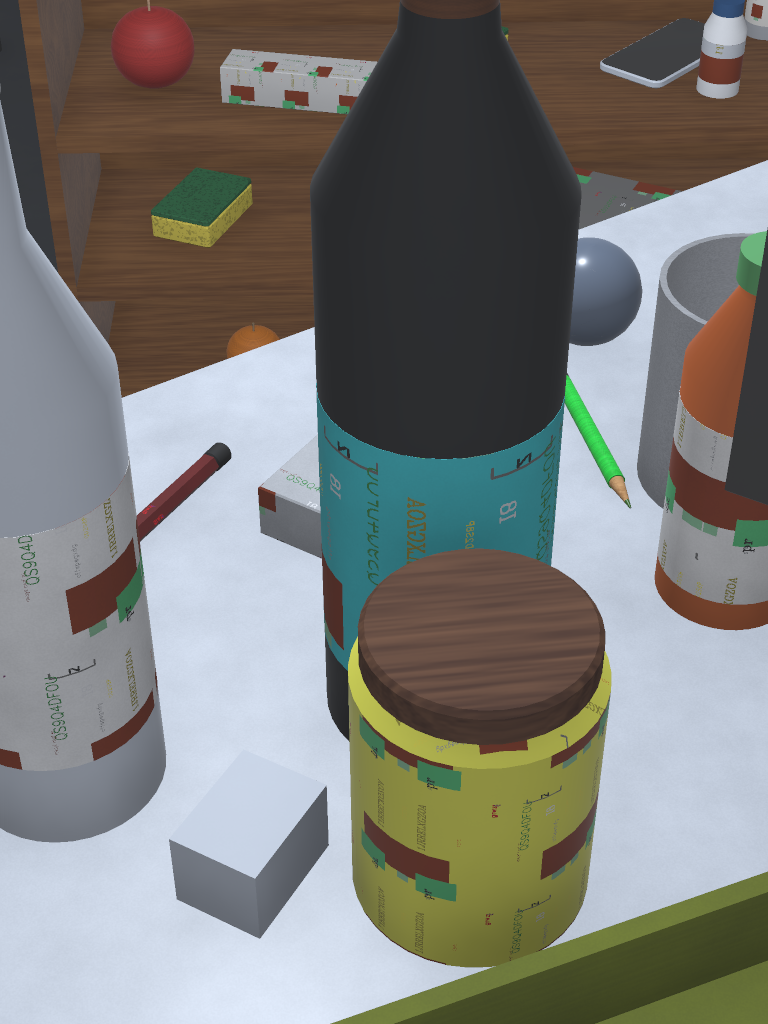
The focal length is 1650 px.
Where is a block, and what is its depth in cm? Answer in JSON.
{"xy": [250, 843], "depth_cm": 57.7}
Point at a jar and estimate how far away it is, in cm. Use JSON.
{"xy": [476, 754], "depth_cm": 50.6}
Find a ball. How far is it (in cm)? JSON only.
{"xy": [603, 292], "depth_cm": 84.2}
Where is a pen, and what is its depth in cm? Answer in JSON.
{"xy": [595, 442], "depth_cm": 80.1}
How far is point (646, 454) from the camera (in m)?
0.77
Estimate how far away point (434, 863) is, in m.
0.54
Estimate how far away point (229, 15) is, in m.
1.80
